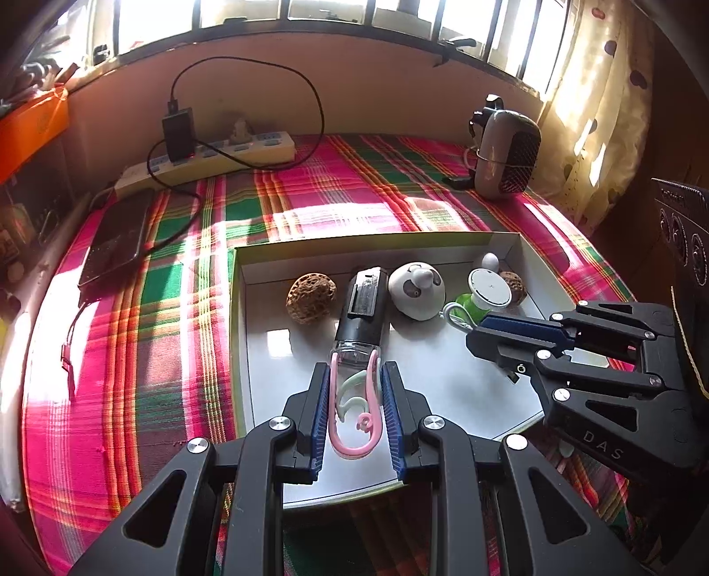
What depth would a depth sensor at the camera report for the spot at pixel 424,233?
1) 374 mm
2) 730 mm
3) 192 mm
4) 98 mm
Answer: 3
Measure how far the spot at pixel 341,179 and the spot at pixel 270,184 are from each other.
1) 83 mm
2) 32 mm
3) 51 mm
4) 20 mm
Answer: 1
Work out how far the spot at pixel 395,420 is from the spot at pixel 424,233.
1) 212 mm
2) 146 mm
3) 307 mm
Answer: 2
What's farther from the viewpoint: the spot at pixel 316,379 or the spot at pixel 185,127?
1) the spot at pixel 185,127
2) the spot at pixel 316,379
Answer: 1
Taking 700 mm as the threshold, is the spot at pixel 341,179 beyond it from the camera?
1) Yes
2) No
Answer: 2
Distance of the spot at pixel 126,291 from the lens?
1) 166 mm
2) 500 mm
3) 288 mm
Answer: 1
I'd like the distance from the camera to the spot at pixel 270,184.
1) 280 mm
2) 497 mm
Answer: 1
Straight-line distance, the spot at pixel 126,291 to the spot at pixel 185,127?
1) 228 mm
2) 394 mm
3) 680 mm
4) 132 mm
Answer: 1
